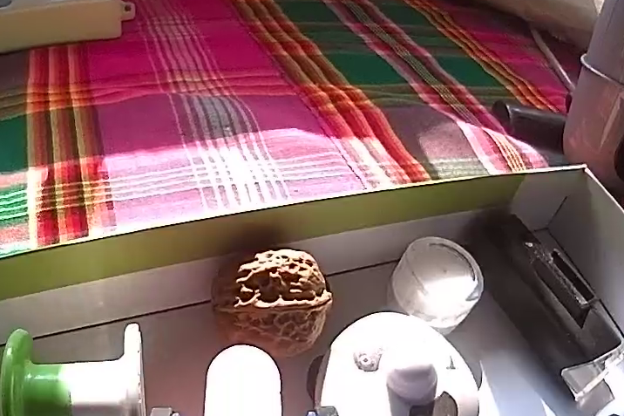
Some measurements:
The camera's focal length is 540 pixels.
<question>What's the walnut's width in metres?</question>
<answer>0.030</answer>
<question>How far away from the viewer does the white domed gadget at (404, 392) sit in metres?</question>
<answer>0.126</answer>
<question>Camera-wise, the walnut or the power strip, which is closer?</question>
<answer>walnut</answer>
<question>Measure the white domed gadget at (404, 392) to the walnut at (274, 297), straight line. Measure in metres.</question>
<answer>0.040</answer>
